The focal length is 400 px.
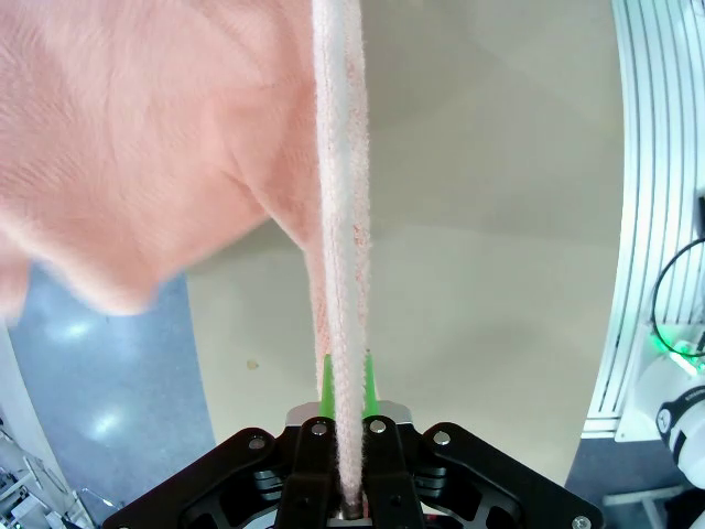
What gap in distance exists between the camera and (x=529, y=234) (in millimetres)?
438

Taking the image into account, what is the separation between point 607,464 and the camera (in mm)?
1416

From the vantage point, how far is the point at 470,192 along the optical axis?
0.444 meters

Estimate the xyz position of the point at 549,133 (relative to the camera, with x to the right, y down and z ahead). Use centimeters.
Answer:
(22.7, -15.7, 40.3)

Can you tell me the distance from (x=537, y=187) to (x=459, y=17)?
8.74 inches

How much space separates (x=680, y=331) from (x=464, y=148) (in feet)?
1.701

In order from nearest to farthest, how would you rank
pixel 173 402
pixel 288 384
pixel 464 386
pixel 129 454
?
pixel 464 386
pixel 288 384
pixel 173 402
pixel 129 454

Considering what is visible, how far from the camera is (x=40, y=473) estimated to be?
9.247ft

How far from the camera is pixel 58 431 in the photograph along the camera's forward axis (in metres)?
2.369

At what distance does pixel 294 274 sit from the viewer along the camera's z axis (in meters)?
0.524

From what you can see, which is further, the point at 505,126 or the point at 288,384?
the point at 288,384

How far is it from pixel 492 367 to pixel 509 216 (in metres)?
0.196

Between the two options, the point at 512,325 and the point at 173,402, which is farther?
the point at 173,402

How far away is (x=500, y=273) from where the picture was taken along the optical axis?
18.04 inches

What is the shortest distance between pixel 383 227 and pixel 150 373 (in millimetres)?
1859

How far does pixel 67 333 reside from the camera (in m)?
2.007

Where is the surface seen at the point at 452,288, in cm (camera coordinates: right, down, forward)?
(12.3, 2.1, 47.8)

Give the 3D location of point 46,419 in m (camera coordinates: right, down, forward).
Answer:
(-2.448, 1.194, 2.380)

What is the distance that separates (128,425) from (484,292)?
2.376 metres

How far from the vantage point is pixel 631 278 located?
0.537 metres

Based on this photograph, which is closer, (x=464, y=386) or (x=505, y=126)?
(x=505, y=126)

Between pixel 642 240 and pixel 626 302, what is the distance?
105mm

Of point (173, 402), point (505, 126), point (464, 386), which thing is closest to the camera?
point (505, 126)
